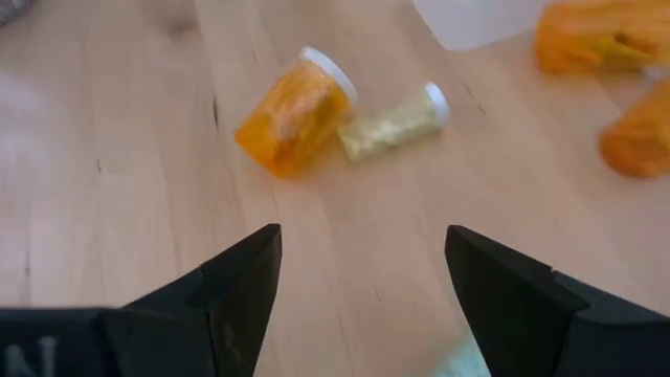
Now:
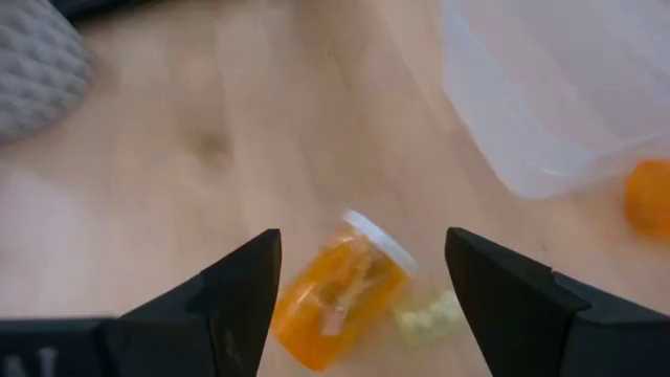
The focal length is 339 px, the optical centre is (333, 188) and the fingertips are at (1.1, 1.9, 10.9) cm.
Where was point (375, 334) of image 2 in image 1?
[325, 157]
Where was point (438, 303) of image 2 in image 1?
[376, 129]
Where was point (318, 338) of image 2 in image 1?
[278, 142]
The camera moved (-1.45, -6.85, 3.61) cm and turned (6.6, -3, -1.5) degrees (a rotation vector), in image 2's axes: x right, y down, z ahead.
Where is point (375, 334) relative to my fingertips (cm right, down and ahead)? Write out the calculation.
In image 1: (325, 157)
Lens distortion: small
Without the rotation = (325, 157) rotated by (-6.6, 3, 1.5) degrees = (343, 196)
Disparity in y = 196 - 334 = -138 px
Pixels from centre = 196 - 188 = 8 px
Depth = (focal length * move down - pixels from centre * move ahead) / disparity = (339 * (-6.85) - 8 * 3.61) / (-138) = (-2322.15 - 28.88) / (-138) = -2351.03 / (-138) = 17.0 cm
Right of the camera = (x - centre x) * depth / focal length = (375 - 333) * 17.0 / 339 = 2.1 cm
Down from the camera = (y - centre y) * depth / focal length = (334 - 188) * 17.0 / 339 = 7.3 cm
Offset = (right, down, depth) - fingertips = (2.1, 7.3, 17.0) - (1.1, 1.9, 10.9) = (1.0, 5.4, 6.1) cm
Is that point where the fingertips would close? no
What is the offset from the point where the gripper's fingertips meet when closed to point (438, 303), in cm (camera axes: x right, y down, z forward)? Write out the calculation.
In image 1: (376, 129)
Lens distortion: small
Without the rotation = (376, 129) rotated by (-6.6, 3, 1.5) degrees = (395, 170)
Disparity in y = 170 - 303 = -133 px
Pixels from centre = 170 - 188 = -18 px
Depth = (focal length * move down - pixels from centre * move ahead) / disparity = (339 * (-6.85) - (-18) * 3.61) / (-133) = (-2322.15 - (-64.98)) / (-133) = -2257.17 / (-133) = 17.0 cm
Right of the camera = (x - centre x) * depth / focal length = (438 - 333) * 17.0 / 339 = 5.3 cm
Down from the camera = (y - centre y) * depth / focal length = (303 - 188) * 17.0 / 339 = 5.8 cm
Offset = (right, down, depth) - fingertips = (5.3, 5.8, 17.0) - (1.1, 1.9, 10.9) = (4.2, 3.9, 6.1) cm
Is that point where the fingertips would close? no
